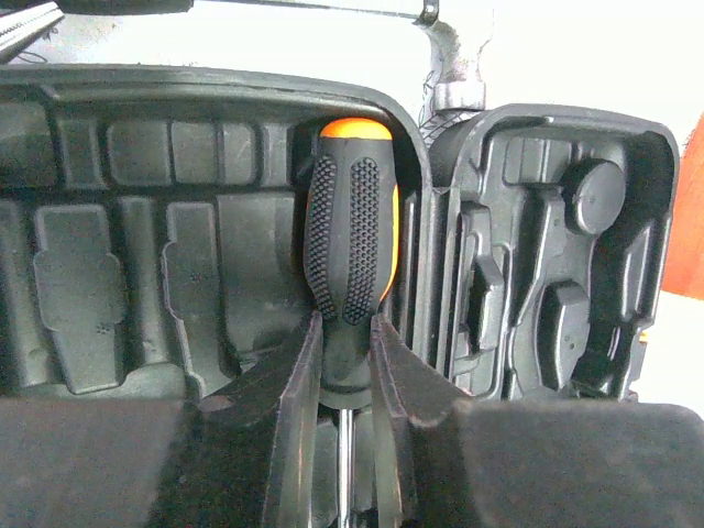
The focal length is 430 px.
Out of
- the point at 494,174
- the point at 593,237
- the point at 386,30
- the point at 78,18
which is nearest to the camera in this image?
the point at 78,18

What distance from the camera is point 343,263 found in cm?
13.0

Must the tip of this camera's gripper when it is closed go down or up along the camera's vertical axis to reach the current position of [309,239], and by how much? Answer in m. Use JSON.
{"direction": "up", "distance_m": 0.028}

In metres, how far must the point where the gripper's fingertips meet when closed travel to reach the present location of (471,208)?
0.06

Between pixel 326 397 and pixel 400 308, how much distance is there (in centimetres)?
4.1

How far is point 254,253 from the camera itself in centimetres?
13.1

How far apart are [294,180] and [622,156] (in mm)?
155

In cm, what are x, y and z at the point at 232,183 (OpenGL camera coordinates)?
(-3.5, 2.5, -12.2)

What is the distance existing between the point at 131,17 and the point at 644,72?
0.23 m

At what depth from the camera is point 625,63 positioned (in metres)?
0.21

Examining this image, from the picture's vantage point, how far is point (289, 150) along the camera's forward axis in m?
0.13

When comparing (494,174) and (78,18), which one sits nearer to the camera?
(78,18)

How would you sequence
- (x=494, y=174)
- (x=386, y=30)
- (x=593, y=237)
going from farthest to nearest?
(x=593, y=237) → (x=494, y=174) → (x=386, y=30)

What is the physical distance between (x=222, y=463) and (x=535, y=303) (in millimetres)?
177

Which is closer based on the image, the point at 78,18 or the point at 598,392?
the point at 78,18

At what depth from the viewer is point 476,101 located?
0.522 feet

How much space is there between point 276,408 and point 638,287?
196 mm

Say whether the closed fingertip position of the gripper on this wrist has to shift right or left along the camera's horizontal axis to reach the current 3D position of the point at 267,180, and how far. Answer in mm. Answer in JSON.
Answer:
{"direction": "left", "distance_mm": 22}

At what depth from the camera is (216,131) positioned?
115 mm

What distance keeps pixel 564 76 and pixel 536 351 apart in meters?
0.13

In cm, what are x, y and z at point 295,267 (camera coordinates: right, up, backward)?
(-1.9, 0.1, -13.7)

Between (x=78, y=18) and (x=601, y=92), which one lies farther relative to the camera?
(x=601, y=92)

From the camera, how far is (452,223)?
0.15 metres

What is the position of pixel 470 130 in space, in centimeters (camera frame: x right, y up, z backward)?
(4.1, 4.9, -14.9)

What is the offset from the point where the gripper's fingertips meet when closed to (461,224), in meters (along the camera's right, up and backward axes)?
(0.043, 0.035, -0.007)

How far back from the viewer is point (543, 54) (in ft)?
0.59

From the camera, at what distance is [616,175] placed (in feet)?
0.59
